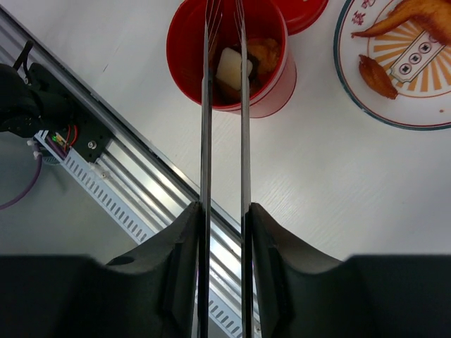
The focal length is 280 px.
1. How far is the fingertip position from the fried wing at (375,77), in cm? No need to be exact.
27
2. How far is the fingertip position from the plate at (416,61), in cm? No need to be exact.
31
